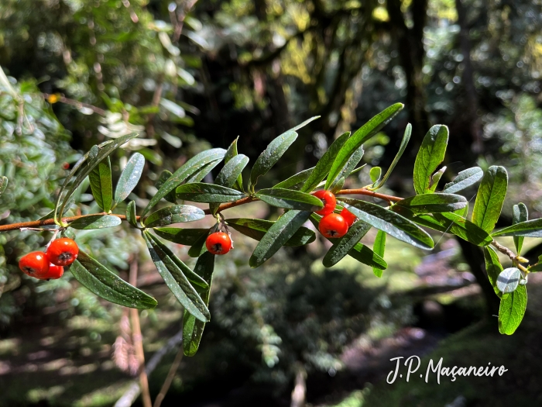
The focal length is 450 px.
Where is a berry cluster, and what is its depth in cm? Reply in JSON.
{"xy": [49, 260], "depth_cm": 12.7}
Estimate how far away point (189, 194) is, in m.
0.129
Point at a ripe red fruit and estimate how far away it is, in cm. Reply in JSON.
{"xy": [63, 252], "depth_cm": 12.4}
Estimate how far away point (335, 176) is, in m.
0.129
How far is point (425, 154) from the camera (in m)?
0.134
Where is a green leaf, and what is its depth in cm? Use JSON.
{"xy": [190, 319], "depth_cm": 13.3}
